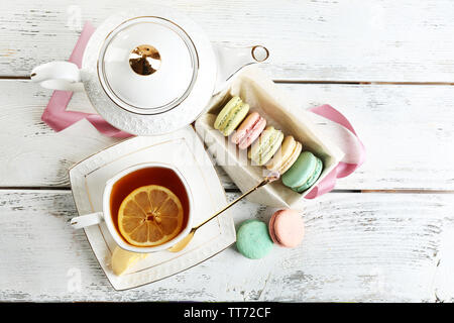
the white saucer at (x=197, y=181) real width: 6.8 in
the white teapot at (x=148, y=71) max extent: 7.5 in
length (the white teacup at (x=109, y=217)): 4.5 in
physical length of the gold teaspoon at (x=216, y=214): 5.3 in
